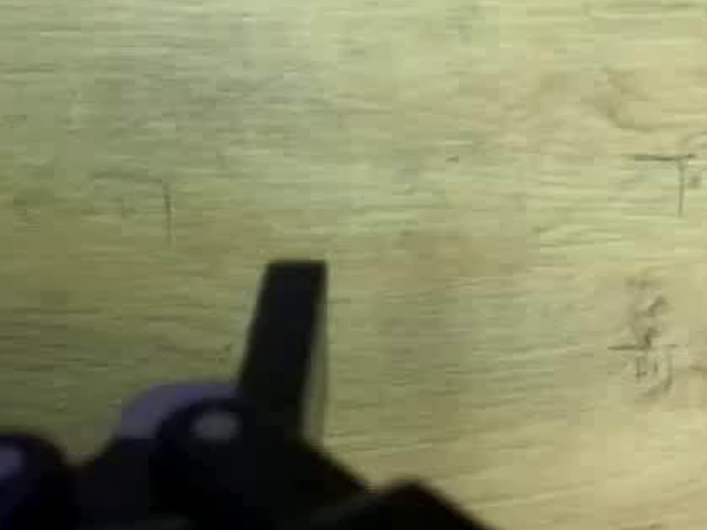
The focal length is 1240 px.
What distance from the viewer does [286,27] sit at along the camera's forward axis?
32.1cm

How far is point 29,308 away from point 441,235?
112 millimetres

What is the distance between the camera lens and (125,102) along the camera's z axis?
1.039ft

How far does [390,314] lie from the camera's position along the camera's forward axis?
0.350 m

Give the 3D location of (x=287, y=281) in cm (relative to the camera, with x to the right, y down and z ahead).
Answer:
(-0.8, 0.2, 14.9)

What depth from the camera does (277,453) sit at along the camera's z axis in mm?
114

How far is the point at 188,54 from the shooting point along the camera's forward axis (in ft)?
1.040

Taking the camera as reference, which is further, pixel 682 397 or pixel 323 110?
pixel 682 397

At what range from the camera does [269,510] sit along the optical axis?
0.335ft

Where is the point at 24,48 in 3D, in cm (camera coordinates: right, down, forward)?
(-8.1, -5.4, 30.7)

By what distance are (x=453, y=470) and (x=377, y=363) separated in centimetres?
4.2

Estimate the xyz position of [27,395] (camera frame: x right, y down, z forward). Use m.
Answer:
(-0.085, 0.034, 0.331)

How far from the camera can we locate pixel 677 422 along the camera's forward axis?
383mm

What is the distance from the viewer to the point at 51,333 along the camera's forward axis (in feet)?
1.076

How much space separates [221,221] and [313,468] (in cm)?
22.5

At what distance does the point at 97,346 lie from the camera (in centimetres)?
33.2

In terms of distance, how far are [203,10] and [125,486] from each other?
217mm

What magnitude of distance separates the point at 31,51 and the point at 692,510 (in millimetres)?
244

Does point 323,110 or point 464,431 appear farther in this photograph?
point 464,431

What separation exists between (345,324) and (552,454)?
7.9 centimetres
